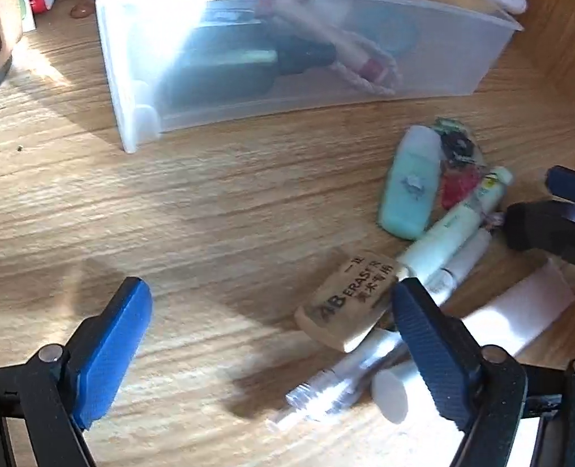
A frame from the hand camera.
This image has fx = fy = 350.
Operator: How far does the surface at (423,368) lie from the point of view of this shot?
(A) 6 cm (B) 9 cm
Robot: B
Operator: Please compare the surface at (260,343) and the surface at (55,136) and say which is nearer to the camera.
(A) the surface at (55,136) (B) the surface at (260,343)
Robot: B
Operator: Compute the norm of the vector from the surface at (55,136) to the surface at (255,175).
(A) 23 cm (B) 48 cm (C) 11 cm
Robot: C
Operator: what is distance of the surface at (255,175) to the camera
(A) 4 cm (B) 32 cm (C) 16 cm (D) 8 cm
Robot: C
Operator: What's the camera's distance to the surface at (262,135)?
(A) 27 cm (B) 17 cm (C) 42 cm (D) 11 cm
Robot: B
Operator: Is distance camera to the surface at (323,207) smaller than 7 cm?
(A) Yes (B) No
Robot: B
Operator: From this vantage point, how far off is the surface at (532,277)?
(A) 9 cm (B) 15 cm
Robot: B
